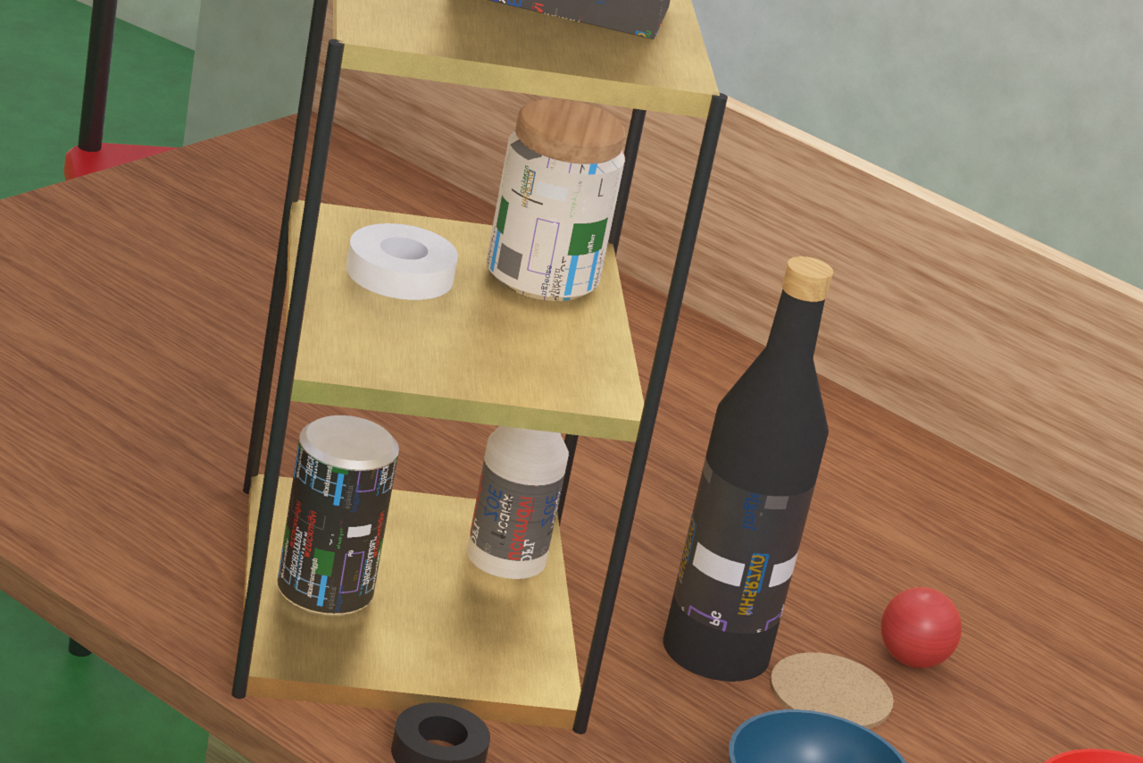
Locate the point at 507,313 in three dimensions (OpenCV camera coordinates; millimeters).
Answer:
(-42, -44, 1819)

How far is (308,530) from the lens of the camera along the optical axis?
1.839 m

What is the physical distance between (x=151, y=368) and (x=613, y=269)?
43.5cm

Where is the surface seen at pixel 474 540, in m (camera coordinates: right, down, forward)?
(-0.068, 0.111, 1.954)

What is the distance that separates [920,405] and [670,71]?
716 mm

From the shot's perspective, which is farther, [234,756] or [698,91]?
[234,756]

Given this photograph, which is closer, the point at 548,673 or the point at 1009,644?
the point at 548,673

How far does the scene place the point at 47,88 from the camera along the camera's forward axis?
4.566m

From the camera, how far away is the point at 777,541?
1.866m

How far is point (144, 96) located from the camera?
4.607 meters

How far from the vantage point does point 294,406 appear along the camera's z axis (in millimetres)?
2139

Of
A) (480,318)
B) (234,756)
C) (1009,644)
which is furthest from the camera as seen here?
(234,756)

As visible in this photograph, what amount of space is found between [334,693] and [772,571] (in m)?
0.307

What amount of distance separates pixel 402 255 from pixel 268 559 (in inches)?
9.29

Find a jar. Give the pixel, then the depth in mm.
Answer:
(556,199), 1804 mm

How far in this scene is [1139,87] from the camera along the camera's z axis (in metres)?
3.945

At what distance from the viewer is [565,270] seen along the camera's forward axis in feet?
6.003

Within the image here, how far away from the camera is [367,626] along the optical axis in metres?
1.868

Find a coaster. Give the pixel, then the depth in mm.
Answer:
(831, 688), 1924 mm
